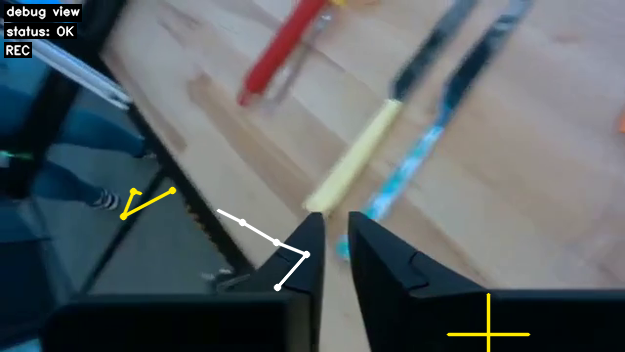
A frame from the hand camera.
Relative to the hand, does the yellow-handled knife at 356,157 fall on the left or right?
right
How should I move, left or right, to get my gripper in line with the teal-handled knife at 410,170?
right
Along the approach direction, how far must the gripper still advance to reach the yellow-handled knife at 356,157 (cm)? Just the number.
14.7
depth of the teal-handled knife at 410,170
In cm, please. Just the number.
23.7
